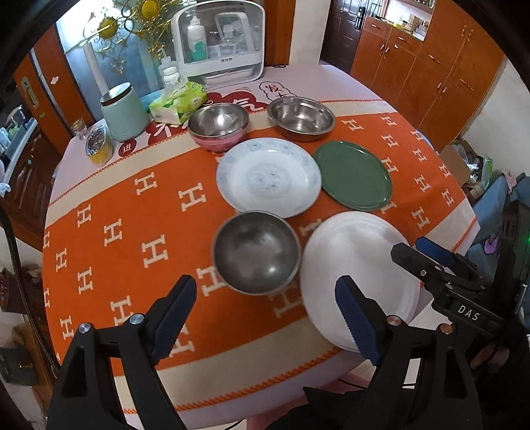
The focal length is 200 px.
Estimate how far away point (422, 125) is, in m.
1.284
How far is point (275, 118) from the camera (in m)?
0.373
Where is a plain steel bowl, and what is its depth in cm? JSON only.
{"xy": [256, 252], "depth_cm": 27.6}
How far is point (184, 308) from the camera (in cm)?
9.6
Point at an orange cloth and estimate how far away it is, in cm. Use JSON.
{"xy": [139, 211], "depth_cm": 32.9}
